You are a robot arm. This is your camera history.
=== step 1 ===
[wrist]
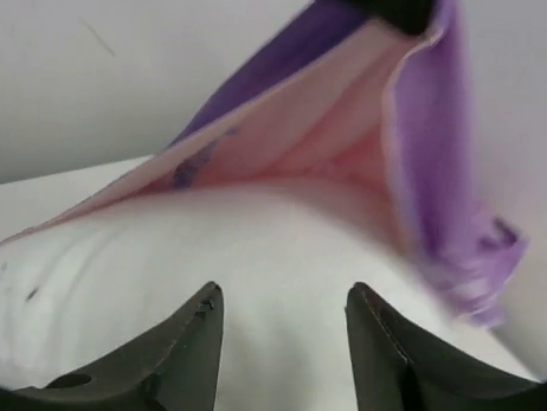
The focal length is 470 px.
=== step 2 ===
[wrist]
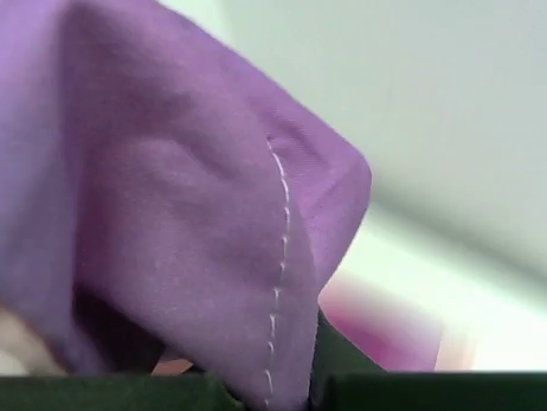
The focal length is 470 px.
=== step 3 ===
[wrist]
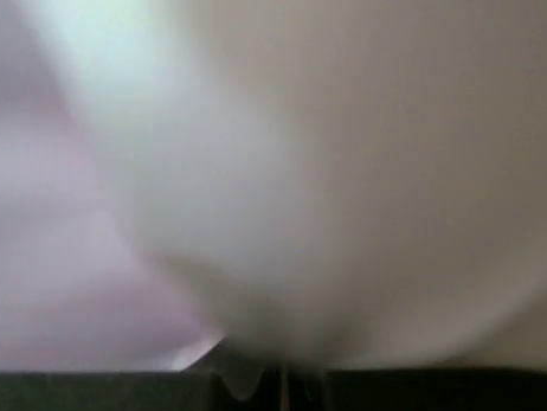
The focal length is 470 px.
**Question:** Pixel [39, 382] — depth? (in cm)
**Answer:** Roughly 3.4 cm.

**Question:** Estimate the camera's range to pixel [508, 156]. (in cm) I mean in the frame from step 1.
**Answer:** Roughly 64.7 cm.

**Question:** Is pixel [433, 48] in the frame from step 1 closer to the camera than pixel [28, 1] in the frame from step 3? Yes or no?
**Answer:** Yes.

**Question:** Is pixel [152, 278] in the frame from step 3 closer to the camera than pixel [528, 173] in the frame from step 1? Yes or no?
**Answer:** Yes.

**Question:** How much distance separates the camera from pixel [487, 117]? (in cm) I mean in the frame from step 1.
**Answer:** Roughly 66.4 cm.

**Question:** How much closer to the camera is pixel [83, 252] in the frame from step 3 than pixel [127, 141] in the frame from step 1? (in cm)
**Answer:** 58.2 cm.

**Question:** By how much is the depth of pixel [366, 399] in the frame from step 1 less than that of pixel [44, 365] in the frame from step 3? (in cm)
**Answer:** 13.7 cm.

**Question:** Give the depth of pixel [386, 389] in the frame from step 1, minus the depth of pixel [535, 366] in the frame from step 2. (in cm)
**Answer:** -49.5 cm.

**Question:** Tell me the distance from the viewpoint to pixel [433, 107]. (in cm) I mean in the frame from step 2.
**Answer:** Roughly 61.1 cm.

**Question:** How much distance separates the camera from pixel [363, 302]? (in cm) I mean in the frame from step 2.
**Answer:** Roughly 69.7 cm.

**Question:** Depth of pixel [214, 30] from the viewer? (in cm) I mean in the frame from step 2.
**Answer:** Roughly 84.6 cm.

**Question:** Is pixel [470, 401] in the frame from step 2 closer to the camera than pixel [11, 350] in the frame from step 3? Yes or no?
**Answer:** Yes.

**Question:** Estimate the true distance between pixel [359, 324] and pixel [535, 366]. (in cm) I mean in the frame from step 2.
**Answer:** Roughly 23.9 cm.

